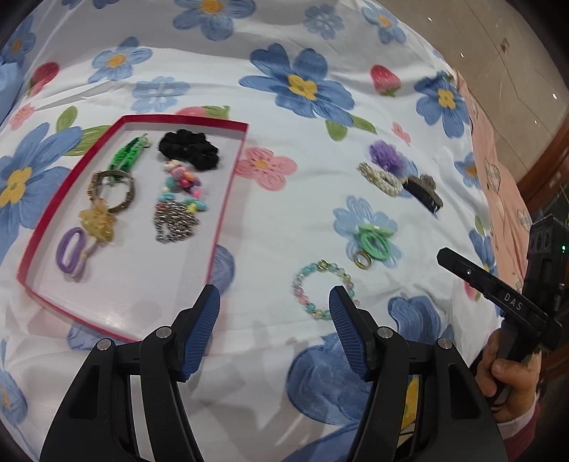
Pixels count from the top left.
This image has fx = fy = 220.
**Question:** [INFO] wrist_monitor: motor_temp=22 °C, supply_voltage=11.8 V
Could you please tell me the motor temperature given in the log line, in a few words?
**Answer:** 22 °C

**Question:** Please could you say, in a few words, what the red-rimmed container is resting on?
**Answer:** A floral bedsheet

**Question:** please estimate depth for the purple pompom near (386,155)
Say it as you would aloud.
**Answer:** three hundred fifty-three millimetres

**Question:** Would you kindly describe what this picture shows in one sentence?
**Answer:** A black gripper is held over a floral bedsheet, where small hair accessories and beaded items lie both loose and inside a white tray with a red rim.

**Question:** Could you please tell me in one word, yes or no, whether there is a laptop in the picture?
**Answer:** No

